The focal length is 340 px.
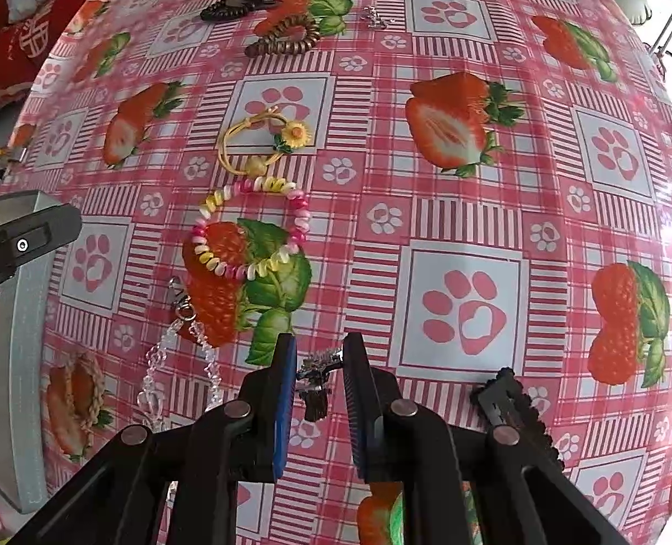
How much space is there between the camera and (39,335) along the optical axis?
196 mm

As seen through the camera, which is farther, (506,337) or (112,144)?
(112,144)

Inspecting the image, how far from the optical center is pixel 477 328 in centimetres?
16.7

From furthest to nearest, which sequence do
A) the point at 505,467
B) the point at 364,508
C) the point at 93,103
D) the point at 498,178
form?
the point at 93,103, the point at 498,178, the point at 364,508, the point at 505,467

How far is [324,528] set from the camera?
0.505ft

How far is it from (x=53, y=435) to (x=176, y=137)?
26.9 centimetres

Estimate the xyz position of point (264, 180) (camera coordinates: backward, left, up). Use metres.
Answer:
(-0.199, 0.044, 0.056)

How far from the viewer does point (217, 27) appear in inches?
9.56

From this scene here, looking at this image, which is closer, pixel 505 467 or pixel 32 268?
pixel 505 467

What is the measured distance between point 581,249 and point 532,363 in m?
0.075

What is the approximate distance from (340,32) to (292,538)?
1.175ft

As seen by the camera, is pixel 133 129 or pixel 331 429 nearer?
pixel 331 429

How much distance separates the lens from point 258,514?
16.0 centimetres

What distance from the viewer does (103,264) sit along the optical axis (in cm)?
20.4

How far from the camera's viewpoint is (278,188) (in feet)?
0.644

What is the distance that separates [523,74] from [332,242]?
0.637ft

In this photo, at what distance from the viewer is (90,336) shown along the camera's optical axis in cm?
19.5

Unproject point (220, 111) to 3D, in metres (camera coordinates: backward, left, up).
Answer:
(-0.217, 0.083, 0.118)

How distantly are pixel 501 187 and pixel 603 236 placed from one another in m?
0.079

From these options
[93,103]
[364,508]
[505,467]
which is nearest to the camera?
[505,467]

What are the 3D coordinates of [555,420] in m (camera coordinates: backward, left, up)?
(-0.150, -0.126, -0.085)

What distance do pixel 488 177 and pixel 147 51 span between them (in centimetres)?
33.7

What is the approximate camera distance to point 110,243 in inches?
8.13
